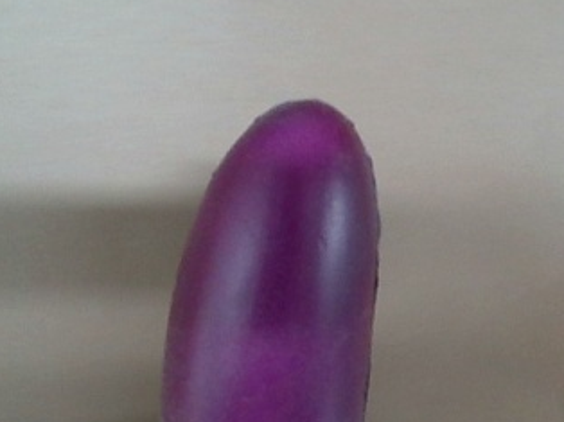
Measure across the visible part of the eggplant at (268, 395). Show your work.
Physical size ≈ 3.7 cm
Edges: (164, 387), (364, 403)
Size in the image = sqrt((364 - 164)^2 + (403 - 387)^2) = 201 px
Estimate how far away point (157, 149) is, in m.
0.220
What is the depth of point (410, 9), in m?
0.234
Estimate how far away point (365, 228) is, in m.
0.121
